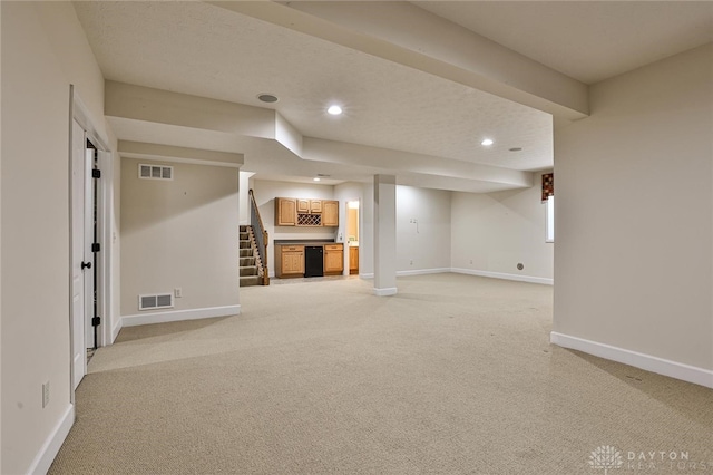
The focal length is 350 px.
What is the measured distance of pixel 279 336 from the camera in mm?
4016

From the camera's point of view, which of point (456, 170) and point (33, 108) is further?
point (456, 170)

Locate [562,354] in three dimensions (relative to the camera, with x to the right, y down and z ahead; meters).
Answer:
(1.99, 1.13, 3.39)

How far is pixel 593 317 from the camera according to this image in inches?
132

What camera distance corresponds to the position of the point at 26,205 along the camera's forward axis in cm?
155

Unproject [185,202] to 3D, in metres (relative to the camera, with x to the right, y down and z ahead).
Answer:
(-2.31, -0.47, 4.73)

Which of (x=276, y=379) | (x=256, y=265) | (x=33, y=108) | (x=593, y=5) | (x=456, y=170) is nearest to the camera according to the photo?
(x=33, y=108)

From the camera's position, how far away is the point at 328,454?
187 centimetres

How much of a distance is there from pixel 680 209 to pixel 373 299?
429 centimetres

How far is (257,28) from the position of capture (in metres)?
2.40

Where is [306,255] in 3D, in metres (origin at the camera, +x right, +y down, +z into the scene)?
(-1.31, 0.49, 9.27)

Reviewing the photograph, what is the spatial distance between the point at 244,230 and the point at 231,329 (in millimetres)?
5100

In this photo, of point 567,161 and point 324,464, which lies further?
point 567,161

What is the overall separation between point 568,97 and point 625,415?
259cm

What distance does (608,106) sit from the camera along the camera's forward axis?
3236mm

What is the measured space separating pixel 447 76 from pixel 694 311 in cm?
264

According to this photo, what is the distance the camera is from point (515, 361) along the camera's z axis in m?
3.20

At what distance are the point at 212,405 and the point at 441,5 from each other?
118 inches

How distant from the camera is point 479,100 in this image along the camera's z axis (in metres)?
3.69

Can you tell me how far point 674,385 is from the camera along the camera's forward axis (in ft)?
8.81

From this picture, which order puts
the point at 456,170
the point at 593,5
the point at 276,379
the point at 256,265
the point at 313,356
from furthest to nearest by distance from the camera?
the point at 256,265
the point at 456,170
the point at 313,356
the point at 276,379
the point at 593,5

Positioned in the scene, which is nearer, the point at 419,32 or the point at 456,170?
the point at 419,32

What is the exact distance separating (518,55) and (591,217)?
1.70 meters
